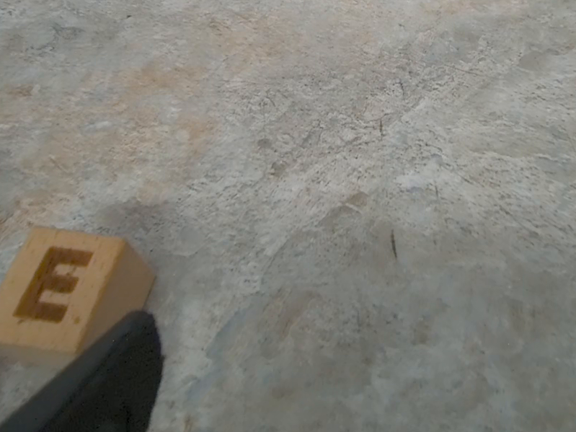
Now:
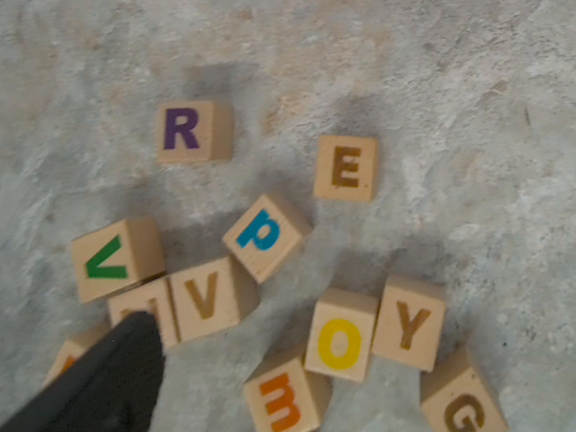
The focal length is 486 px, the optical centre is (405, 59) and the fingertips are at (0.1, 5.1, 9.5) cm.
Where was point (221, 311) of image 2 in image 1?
out of view
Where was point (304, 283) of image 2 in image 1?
out of view
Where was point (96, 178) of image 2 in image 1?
out of view
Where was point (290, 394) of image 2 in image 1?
out of view
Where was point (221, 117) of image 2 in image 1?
out of view
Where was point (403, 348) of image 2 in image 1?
out of view
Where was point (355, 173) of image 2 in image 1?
[66, 296]
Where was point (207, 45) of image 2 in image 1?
out of view
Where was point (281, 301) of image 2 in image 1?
out of view
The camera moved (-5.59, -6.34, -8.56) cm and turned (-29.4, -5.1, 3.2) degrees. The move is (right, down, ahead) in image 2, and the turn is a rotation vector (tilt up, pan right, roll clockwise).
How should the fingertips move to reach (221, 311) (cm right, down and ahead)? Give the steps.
Match in image 1: out of view, so can't triangulate
Depth: about 23.3 cm
Right of the camera: about -8.8 cm
Down from the camera: about 11.3 cm
From the fingertips = (right, down, depth) - fingertips = (-8.8, 11.3, 23.3) - (0.1, 5.1, 9.5) = (-8.9, 6.2, 13.8) cm
Would closing now pinch that exact spot? no
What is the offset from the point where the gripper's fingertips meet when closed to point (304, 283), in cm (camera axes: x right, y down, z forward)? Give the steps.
Match in image 1: out of view, so can't triangulate
Depth: about 26.2 cm
Right of the camera: about -5.4 cm
Down from the camera: about 11.2 cm
From the fingertips = (right, down, depth) - fingertips = (-5.4, 11.2, 26.2) - (0.1, 5.1, 9.5) = (-5.5, 6.1, 16.7) cm
Would closing now pinch that exact spot? no
